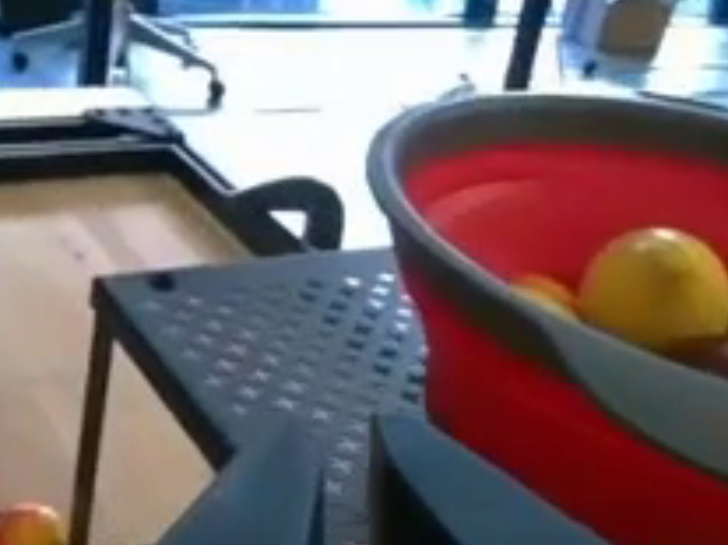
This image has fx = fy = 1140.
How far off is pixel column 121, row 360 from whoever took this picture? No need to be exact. That's 59 cm.
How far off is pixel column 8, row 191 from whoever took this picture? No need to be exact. That's 76 cm.
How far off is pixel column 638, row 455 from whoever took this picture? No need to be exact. That's 25 cm.
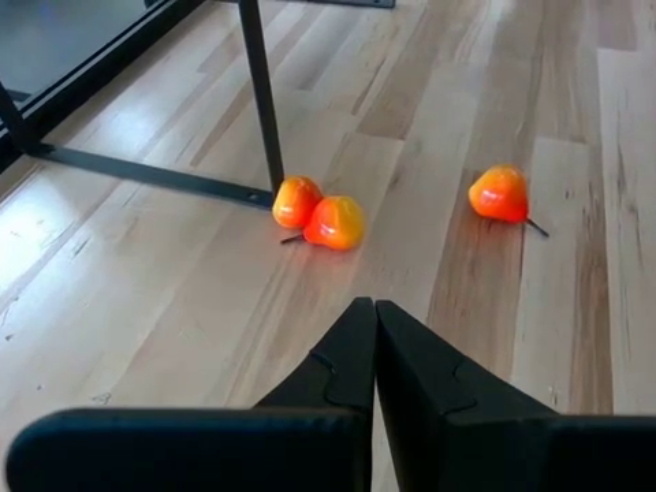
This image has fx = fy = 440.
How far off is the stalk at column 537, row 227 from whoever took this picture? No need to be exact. That's 26 cm.
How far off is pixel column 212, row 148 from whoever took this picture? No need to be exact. That's 33 cm.
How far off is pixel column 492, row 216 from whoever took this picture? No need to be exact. That's 26 cm.
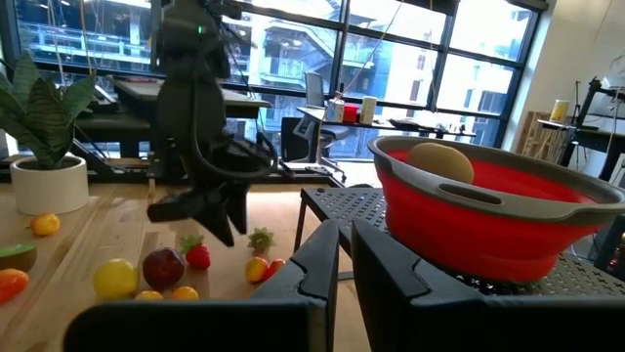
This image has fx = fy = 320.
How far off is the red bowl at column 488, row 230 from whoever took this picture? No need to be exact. That's 19 cm.
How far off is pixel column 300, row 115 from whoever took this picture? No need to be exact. That's 361 cm.
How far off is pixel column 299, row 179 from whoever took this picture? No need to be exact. That's 82 cm.
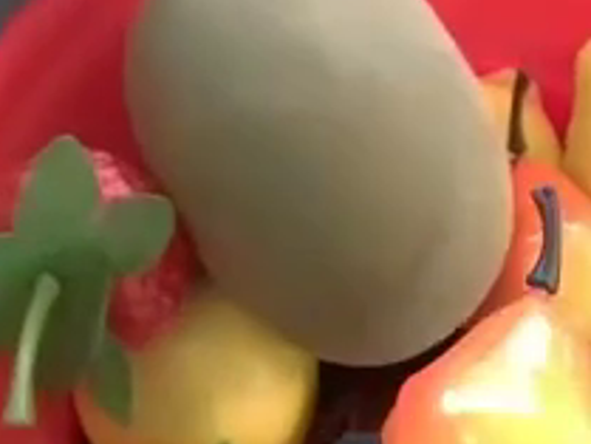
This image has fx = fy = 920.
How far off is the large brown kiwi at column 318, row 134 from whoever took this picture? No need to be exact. That's 12 cm.
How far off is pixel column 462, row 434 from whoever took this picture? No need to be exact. That's 9 cm.
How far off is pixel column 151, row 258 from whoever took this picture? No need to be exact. That's 13 cm.
